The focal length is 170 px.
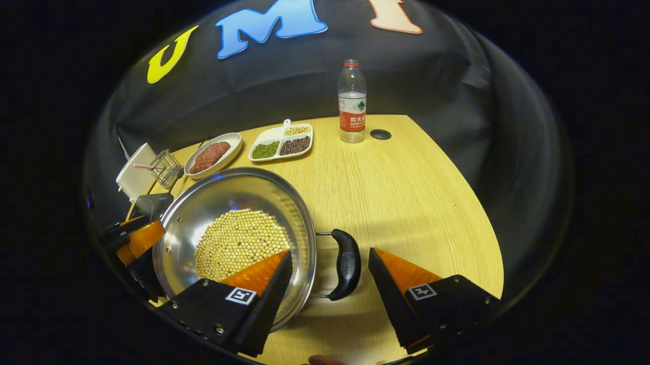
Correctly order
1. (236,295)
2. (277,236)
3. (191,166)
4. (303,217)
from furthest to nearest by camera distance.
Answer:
1. (191,166)
2. (277,236)
3. (303,217)
4. (236,295)

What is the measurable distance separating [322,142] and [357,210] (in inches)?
8.92

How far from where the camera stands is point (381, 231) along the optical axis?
0.212m

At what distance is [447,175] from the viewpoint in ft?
0.879

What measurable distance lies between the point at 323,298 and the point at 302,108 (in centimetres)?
54.1

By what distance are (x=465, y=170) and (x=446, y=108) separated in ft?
1.056

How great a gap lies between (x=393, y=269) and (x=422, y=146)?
0.353 m

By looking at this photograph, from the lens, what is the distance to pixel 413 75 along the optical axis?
0.324 m

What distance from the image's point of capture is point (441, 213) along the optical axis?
21.5 cm

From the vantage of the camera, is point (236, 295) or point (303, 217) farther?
point (303, 217)

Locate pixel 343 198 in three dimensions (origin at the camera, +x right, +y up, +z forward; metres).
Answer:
(0.029, -0.022, 0.261)

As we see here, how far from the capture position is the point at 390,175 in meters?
0.285

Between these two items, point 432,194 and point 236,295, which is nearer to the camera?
point 236,295

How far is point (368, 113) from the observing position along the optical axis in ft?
1.540

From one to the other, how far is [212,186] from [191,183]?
204 millimetres

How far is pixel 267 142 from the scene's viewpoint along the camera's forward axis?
402mm

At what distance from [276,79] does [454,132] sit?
0.638 m

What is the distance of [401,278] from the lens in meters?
0.088

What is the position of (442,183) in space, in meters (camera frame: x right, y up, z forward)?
(0.224, 0.006, 0.256)

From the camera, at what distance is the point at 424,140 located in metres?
0.355

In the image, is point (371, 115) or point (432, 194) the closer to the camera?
point (432, 194)

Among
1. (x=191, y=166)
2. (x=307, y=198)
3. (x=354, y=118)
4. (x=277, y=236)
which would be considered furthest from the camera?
(x=191, y=166)

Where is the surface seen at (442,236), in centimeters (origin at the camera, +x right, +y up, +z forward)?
(17.4, -8.5, 18.8)
